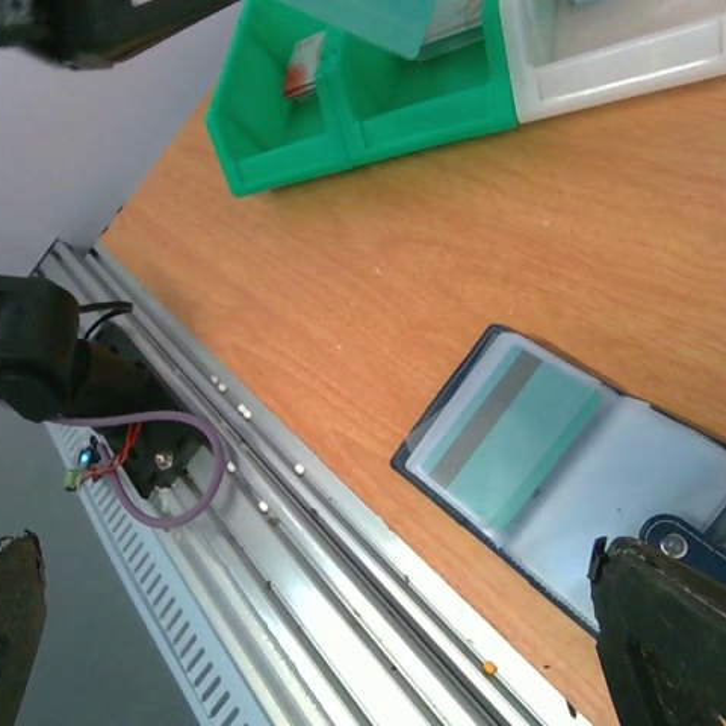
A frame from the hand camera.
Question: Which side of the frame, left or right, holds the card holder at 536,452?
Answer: right

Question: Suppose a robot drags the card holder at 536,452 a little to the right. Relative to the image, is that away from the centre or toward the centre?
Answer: away from the centre

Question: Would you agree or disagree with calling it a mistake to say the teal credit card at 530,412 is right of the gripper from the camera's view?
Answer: disagree

